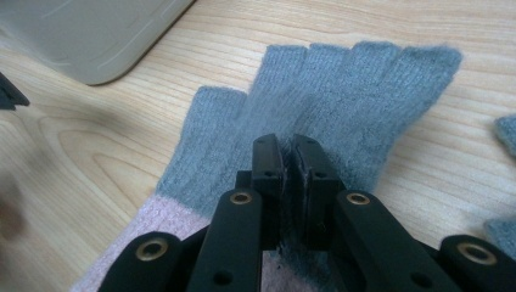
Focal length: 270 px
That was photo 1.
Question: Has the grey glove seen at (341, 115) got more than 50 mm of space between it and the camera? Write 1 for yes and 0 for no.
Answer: 1

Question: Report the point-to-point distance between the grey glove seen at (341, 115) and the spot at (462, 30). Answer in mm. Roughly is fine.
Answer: 92 mm.

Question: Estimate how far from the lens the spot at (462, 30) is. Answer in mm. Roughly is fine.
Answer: 134 mm.

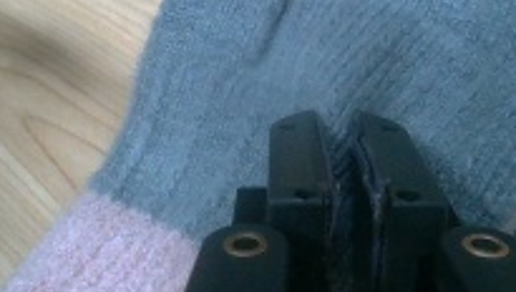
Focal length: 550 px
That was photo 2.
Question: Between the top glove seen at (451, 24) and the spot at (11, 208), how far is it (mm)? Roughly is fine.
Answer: 137 mm.

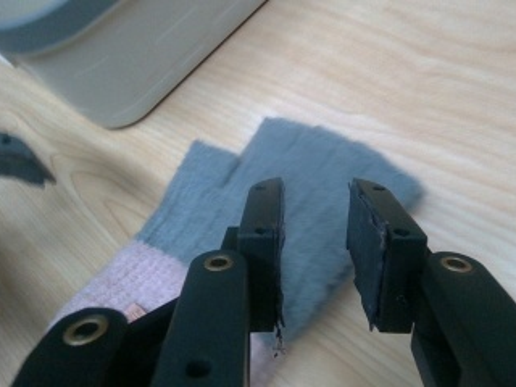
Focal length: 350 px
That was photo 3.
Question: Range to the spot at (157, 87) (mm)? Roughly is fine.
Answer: 241 mm.

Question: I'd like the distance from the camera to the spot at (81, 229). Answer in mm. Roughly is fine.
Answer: 217 mm.

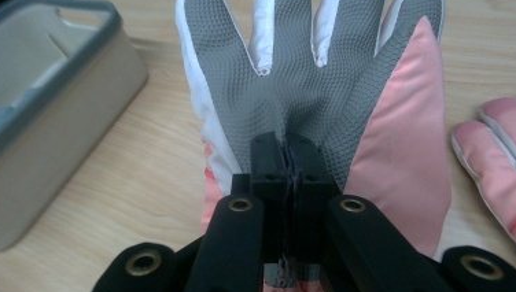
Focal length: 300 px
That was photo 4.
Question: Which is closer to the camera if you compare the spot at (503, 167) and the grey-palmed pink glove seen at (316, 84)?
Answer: The grey-palmed pink glove seen at (316, 84).

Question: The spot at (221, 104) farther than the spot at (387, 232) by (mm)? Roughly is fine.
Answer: 59 mm.

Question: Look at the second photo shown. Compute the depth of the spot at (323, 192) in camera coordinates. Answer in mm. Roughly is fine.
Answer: 76 mm.

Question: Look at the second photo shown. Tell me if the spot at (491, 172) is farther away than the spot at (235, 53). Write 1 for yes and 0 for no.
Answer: 0

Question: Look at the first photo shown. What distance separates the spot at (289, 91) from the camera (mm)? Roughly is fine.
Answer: 121 mm.

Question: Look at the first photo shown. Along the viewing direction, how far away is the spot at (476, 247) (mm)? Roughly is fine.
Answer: 53 mm.

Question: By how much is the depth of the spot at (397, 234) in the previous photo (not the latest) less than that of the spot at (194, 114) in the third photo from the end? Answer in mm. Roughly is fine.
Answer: 49 mm.

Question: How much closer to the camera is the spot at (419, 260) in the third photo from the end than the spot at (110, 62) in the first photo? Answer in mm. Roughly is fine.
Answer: 95 mm.

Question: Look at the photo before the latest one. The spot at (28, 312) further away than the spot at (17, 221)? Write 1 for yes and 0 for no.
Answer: 0

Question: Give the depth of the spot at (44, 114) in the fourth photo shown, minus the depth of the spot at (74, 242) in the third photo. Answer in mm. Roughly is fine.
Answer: 38 mm.

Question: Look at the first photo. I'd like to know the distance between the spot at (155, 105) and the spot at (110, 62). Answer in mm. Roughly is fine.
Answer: 45 mm.

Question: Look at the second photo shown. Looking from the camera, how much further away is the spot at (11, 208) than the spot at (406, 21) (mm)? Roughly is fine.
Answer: 56 mm.

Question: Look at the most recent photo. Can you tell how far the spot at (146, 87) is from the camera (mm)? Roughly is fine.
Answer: 355 mm.

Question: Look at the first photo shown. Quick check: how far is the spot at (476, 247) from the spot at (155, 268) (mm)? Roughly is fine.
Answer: 64 mm.

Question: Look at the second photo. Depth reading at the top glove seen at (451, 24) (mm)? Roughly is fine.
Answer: 111 mm.

